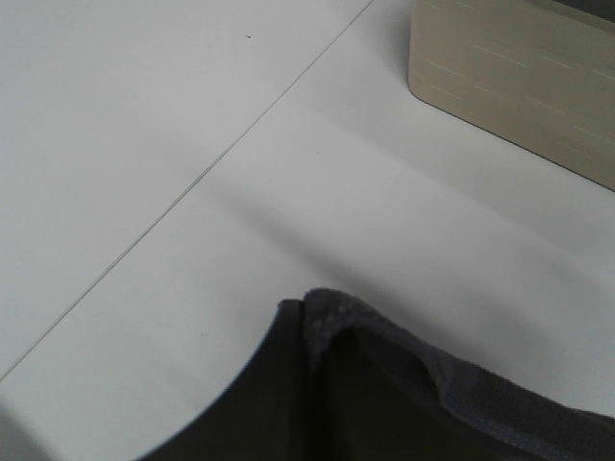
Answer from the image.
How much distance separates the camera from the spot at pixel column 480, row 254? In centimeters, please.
46.6 cm

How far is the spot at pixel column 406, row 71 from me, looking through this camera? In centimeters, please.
56.5 cm

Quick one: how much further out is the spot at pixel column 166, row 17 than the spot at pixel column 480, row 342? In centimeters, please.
20.1 cm

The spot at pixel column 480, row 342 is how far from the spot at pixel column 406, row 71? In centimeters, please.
31.6 cm

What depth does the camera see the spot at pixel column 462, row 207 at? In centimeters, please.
48.8 cm

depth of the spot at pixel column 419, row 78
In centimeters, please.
51.7 cm

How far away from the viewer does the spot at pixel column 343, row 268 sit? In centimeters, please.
47.2 cm

